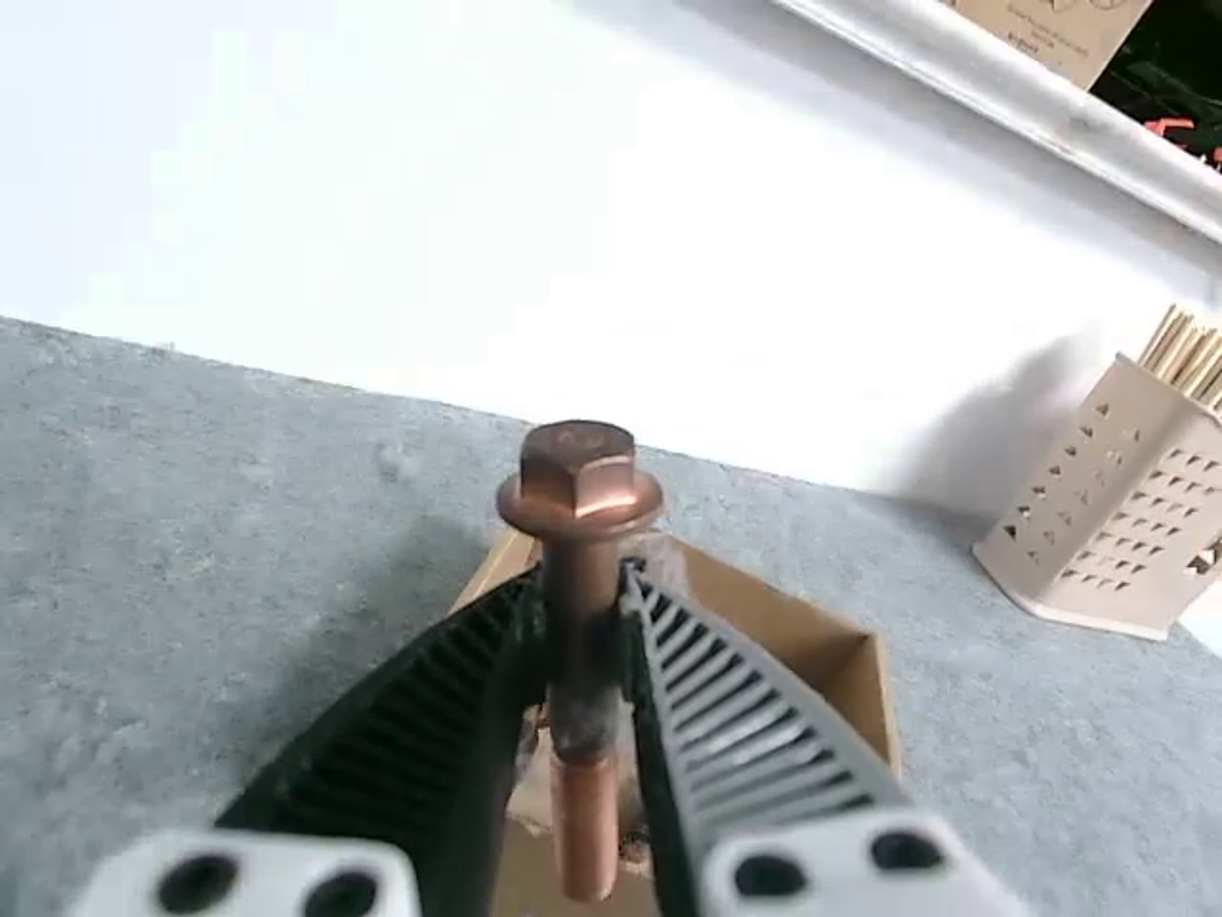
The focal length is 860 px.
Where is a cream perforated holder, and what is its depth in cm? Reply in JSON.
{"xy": [1104, 543], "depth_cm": 56.1}
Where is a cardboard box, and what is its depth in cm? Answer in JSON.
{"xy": [837, 658], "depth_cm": 36.6}
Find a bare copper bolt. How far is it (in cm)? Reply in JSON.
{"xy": [579, 495], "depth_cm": 11.2}
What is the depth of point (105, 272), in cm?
40.8
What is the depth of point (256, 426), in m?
0.415
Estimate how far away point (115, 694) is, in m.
0.260
